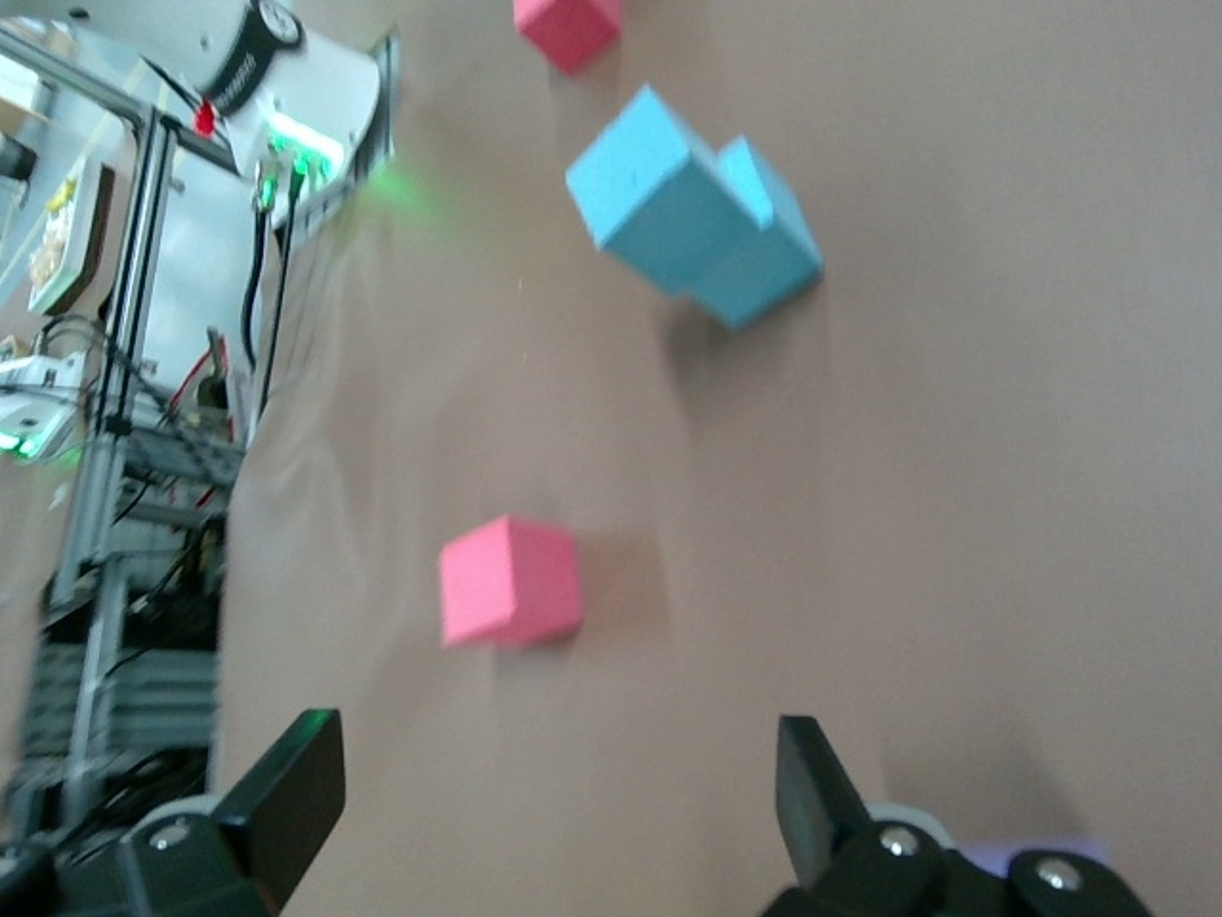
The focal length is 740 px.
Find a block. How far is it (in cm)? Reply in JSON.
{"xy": [510, 587], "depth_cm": 40.9}
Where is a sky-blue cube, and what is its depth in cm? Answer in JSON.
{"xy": [659, 205], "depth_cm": 34.0}
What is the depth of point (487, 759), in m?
0.472
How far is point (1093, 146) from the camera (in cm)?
33.2
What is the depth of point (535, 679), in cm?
46.3
